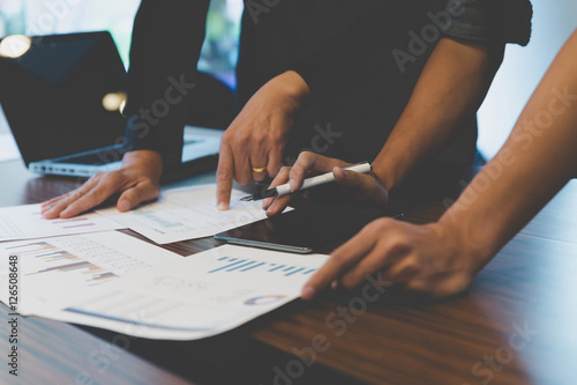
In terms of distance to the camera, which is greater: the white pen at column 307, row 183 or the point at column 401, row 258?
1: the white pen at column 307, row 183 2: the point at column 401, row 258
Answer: 1
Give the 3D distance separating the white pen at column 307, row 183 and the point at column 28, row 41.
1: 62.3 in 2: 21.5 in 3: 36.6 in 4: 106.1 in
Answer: 2
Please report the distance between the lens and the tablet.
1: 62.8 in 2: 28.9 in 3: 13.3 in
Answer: 2
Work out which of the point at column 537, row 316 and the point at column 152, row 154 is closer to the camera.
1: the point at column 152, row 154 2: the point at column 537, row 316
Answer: 2
